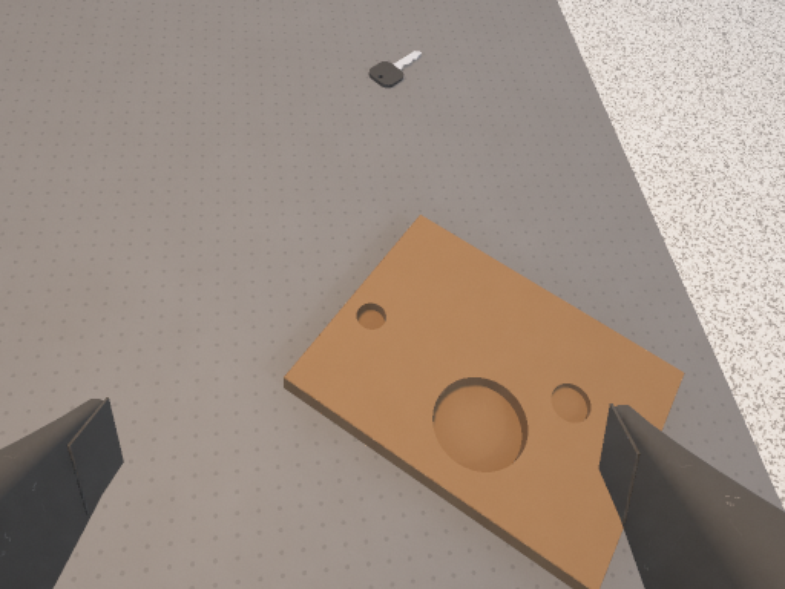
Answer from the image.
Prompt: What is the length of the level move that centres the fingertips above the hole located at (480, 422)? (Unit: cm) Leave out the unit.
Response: 9.9

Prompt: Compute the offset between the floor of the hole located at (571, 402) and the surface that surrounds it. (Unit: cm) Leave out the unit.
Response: 0.5

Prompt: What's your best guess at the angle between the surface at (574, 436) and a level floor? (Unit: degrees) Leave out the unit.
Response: 0

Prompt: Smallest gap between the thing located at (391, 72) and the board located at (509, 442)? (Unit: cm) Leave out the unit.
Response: 13.3

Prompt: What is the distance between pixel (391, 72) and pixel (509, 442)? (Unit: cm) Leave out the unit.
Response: 29.3

